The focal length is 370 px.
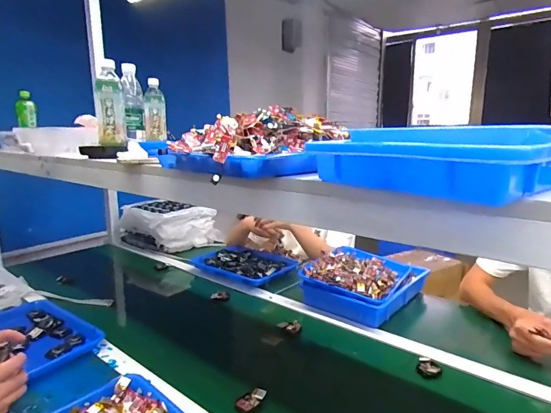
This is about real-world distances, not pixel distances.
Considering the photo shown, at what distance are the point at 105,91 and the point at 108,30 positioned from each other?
0.805 m

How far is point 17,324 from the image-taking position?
0.898 m

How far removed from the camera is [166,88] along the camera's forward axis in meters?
1.903

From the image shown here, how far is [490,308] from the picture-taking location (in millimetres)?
884

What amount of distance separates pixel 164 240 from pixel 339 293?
0.714 metres

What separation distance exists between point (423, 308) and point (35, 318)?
1016mm

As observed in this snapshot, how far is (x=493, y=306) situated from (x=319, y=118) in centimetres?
67.6

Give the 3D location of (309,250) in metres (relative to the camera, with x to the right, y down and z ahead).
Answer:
(0.103, 0.133, 1.109)

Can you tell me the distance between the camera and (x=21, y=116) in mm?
1220

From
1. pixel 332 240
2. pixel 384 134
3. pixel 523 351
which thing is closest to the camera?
pixel 384 134

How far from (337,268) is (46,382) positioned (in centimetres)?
71.1

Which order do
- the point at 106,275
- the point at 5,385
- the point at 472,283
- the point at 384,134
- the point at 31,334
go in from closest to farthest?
the point at 384,134 → the point at 5,385 → the point at 31,334 → the point at 472,283 → the point at 106,275

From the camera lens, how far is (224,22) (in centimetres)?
226.7

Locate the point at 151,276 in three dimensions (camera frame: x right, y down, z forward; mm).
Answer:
(-556, 316, 1649)

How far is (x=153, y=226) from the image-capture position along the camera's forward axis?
1.326m

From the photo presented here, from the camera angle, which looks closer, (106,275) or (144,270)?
(106,275)

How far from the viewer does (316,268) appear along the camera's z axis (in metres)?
1.001

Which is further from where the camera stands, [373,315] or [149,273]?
[149,273]

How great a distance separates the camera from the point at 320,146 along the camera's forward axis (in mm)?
386

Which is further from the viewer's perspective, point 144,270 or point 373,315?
point 144,270

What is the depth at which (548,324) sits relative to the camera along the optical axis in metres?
0.733

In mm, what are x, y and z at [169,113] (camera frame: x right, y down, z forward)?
(-561, -492, 1940)

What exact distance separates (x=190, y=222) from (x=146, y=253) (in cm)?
19.9
